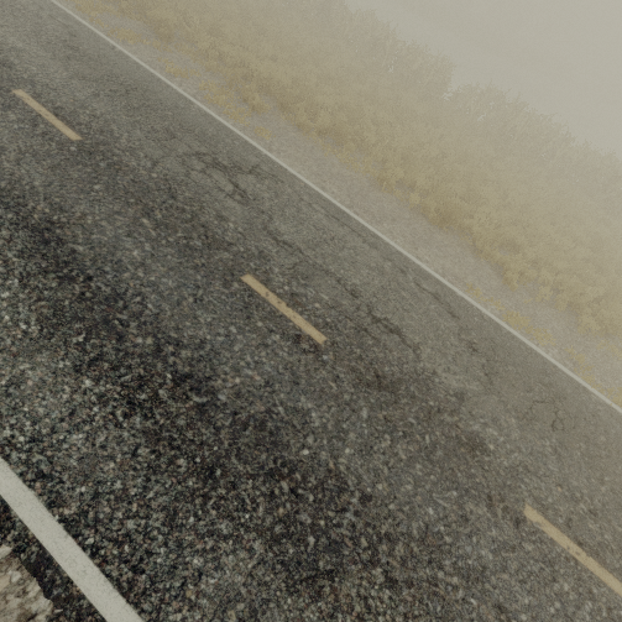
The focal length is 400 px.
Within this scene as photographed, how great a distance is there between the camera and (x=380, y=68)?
18.1 m

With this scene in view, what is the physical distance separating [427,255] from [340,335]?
13.3ft

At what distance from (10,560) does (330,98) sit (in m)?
14.2

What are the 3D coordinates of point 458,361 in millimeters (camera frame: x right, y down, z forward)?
(2497, 858, 6521)

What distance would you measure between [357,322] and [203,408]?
2804mm

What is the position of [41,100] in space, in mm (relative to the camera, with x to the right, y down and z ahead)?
(-5015, -3937, 7795)

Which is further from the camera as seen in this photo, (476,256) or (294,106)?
(294,106)

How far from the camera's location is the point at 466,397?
6.01 m

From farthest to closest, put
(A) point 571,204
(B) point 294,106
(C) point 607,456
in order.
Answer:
1. (A) point 571,204
2. (B) point 294,106
3. (C) point 607,456

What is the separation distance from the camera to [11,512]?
12.1 ft

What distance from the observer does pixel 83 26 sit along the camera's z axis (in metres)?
11.0

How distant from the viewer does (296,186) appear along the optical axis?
29.1 feet

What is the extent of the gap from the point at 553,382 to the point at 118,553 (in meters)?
7.09

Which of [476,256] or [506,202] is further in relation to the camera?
[506,202]

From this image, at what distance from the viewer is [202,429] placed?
14.9ft

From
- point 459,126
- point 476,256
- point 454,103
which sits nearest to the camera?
point 476,256

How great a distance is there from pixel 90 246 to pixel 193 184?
7.98ft

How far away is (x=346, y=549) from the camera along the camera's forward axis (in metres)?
4.11

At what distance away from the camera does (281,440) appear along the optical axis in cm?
468

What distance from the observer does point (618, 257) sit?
12.4 meters

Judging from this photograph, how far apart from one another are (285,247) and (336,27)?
68.8ft
